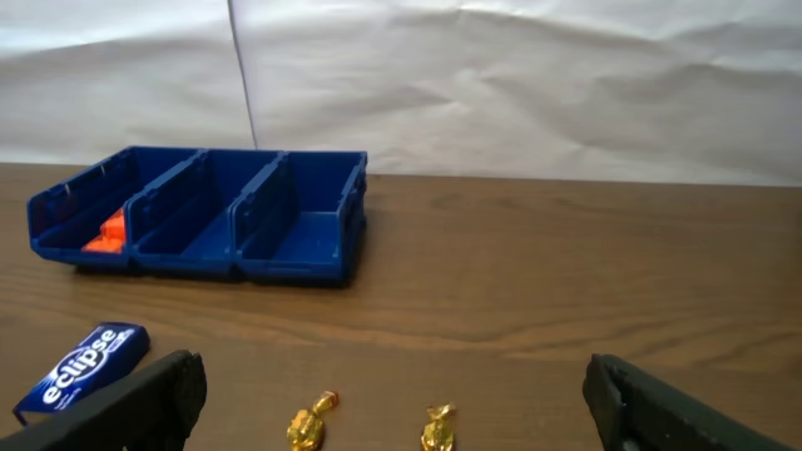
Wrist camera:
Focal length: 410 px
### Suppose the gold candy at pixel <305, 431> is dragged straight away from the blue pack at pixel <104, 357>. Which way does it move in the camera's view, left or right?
right

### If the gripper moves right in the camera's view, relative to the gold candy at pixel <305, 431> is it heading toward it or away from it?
away from it

